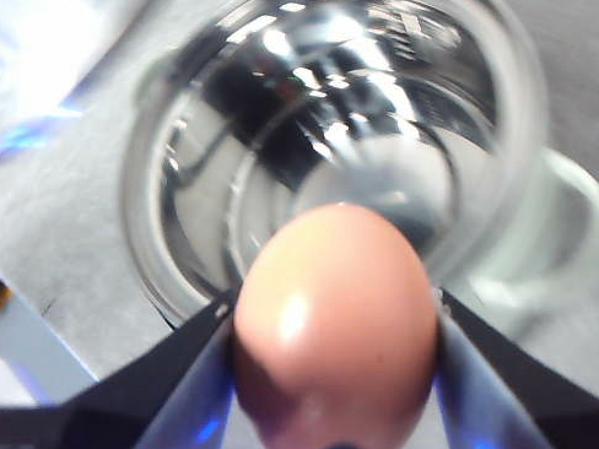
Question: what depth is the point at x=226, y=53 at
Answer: roughly 35.8 cm

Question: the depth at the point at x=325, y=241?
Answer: roughly 11.0 cm

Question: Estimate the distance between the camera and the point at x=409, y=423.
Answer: roughly 10.5 cm

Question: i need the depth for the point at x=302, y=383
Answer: roughly 9.8 cm

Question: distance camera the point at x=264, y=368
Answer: roughly 10.3 cm

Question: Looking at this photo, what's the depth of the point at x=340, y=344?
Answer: roughly 9.8 cm

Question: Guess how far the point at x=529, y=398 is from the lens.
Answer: roughly 8.4 cm

